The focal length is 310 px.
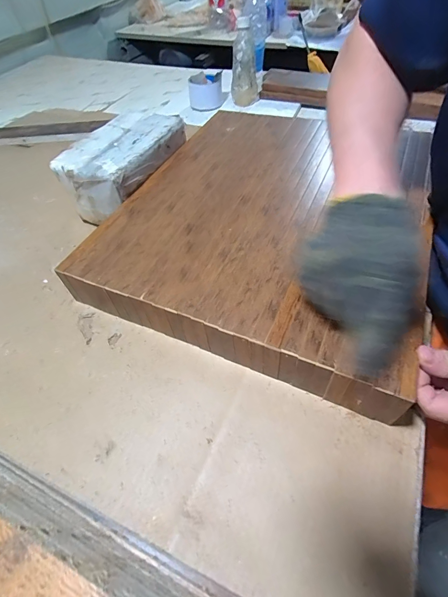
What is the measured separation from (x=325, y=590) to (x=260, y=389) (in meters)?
0.15

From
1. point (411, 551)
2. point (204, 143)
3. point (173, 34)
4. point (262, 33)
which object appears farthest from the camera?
point (173, 34)

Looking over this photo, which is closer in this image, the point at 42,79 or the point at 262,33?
the point at 262,33

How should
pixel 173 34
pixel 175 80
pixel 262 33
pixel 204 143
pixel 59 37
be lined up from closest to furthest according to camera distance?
pixel 204 143
pixel 262 33
pixel 175 80
pixel 59 37
pixel 173 34

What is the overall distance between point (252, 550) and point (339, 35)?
1.50 metres

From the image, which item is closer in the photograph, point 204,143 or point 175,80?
point 204,143

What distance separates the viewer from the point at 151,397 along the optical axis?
32.2cm

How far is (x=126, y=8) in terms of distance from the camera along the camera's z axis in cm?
139.5

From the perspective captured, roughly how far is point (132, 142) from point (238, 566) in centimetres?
51.8

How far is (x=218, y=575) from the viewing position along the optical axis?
0.23 metres

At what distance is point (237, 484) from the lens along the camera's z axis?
0.883ft

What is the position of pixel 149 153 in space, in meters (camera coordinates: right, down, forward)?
(-0.113, -0.218, 0.462)

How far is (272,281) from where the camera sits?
0.33 m

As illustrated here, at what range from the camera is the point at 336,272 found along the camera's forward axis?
237mm

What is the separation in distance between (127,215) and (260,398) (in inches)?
11.55

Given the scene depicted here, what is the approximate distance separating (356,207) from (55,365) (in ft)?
1.16

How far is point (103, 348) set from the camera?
364 mm

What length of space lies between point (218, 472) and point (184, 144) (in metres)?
0.49

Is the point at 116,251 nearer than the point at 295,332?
No

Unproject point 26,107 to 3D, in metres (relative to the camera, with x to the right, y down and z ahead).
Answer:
(-0.560, -0.540, 0.866)

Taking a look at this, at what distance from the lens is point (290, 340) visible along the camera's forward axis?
0.28 meters

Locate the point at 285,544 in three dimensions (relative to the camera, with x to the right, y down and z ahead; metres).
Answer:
(0.047, 0.189, 0.240)

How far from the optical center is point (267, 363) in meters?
0.31
